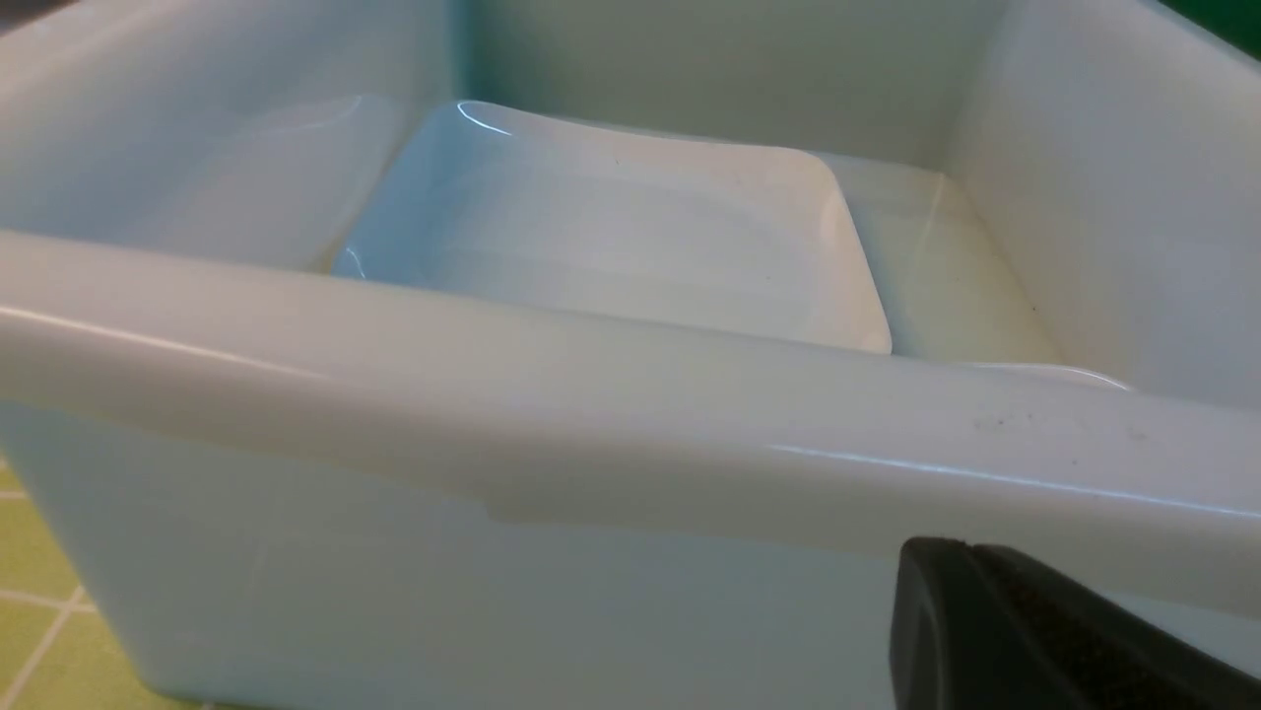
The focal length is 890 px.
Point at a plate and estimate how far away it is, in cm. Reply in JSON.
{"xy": [631, 238], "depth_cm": 46.3}
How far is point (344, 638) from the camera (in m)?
0.20
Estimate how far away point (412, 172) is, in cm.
44.7
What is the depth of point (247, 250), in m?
0.28
